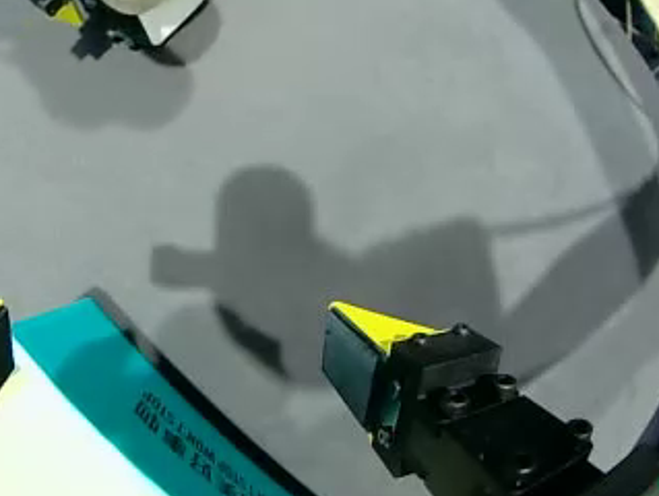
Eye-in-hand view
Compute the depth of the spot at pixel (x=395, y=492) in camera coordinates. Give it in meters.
approximately 0.363m
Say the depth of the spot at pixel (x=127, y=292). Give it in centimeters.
approximately 30.7cm
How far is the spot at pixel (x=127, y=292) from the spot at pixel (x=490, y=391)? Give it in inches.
approximately 11.5in
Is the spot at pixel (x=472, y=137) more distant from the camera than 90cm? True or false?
false
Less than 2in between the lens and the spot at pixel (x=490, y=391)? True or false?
false
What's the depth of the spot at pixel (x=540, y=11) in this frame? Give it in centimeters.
approximately 39.1cm
